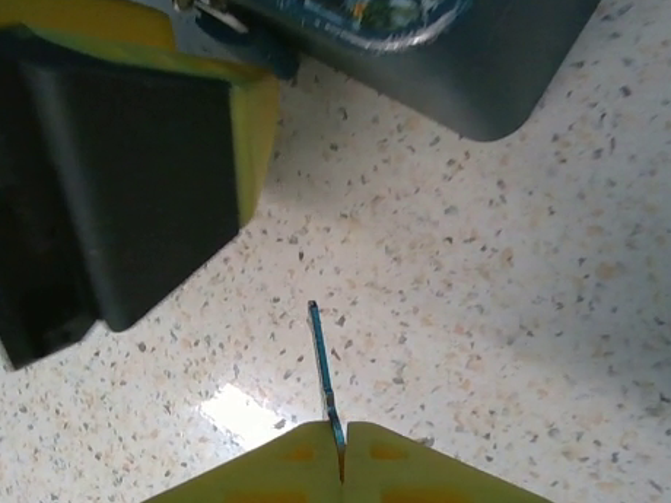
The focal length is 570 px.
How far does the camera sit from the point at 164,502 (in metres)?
0.068

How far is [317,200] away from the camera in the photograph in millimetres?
178

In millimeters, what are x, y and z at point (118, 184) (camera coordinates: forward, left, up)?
(104, 40, 12)

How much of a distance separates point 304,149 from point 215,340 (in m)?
0.070

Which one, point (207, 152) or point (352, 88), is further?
point (352, 88)

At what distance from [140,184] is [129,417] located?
13.0 cm

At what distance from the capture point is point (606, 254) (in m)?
0.141

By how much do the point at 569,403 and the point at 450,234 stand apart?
0.053 meters

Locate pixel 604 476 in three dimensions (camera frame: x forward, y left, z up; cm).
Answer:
(13.9, -6.6, -5.5)

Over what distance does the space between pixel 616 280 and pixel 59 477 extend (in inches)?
8.34

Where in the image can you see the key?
(324,369)

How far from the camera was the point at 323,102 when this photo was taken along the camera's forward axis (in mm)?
179

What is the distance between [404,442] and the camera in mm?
83

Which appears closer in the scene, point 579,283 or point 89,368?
point 579,283

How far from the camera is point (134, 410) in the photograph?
0.207m

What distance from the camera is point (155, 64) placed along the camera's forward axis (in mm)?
108

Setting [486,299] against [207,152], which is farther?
[486,299]

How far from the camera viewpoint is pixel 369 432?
3.41 inches
